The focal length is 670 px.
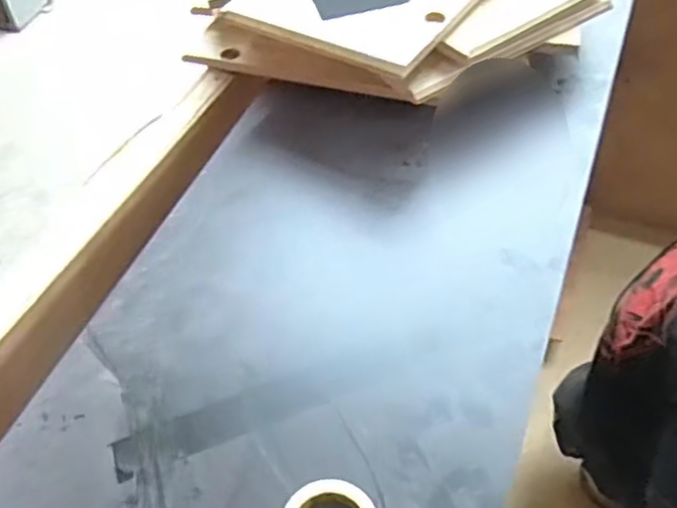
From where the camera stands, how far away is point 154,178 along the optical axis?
1024 millimetres

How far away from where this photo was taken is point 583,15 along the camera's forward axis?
1070 mm

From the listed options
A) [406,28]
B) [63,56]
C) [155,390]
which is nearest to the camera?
[155,390]

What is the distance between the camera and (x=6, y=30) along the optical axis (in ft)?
8.15

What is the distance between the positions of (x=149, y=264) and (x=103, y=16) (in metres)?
2.07

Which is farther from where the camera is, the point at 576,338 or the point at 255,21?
the point at 576,338

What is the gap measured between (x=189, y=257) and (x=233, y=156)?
184 mm

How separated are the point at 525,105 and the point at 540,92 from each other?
1.74 inches

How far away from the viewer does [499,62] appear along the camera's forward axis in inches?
41.30

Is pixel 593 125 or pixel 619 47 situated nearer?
pixel 593 125

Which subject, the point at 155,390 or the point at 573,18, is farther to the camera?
the point at 573,18

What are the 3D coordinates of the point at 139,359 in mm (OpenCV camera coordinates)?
(-239, 127, 793)

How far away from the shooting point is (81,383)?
0.78 metres

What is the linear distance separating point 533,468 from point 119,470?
2.734 feet

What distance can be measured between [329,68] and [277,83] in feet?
0.32

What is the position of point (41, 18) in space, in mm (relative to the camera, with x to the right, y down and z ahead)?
(-1153, -914, 2553)

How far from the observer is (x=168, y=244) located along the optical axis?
3.024 ft

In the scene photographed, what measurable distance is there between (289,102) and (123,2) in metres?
1.91

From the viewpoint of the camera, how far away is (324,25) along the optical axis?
0.96 metres

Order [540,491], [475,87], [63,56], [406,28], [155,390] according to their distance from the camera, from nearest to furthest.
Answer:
[155,390]
[406,28]
[475,87]
[540,491]
[63,56]

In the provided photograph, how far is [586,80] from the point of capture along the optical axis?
1.10 meters

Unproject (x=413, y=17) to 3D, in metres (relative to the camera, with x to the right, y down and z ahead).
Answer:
(0.107, -0.338, 0.966)

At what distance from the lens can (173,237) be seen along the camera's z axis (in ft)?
3.04
